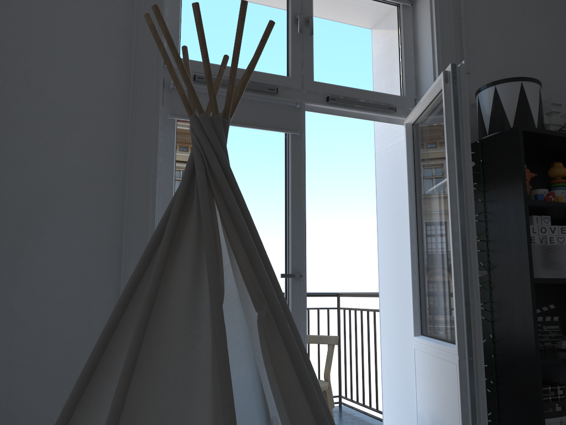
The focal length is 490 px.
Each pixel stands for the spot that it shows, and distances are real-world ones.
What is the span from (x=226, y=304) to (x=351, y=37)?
64.2 inches

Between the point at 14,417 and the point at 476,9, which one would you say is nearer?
the point at 14,417

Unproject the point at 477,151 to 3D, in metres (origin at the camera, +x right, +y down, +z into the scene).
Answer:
(0.86, -0.28, 2.15)

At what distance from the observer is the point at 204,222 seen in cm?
106

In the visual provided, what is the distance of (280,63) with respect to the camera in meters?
2.21

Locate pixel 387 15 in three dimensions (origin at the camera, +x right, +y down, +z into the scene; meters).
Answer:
(0.53, -1.01, 2.47)

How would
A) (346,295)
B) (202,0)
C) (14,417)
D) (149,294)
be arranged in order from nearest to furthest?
(149,294) → (14,417) → (202,0) → (346,295)

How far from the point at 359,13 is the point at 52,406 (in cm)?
213

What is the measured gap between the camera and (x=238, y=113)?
2067 millimetres

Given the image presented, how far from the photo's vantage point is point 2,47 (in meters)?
1.67

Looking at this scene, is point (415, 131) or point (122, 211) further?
point (415, 131)

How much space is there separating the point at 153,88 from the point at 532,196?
160cm

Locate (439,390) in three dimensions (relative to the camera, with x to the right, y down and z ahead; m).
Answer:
(0.60, 0.67, 1.88)

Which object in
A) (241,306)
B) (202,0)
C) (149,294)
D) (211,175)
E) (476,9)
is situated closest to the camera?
(149,294)

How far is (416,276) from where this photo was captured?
2.24 m

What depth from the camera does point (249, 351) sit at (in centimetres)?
130

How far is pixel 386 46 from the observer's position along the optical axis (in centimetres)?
244

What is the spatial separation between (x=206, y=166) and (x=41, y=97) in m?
0.90

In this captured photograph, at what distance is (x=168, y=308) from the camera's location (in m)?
1.03

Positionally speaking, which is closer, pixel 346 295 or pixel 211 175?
pixel 211 175

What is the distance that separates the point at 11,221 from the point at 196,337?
0.94m

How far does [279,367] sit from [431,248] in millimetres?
1256

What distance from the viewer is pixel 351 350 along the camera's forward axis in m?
4.19
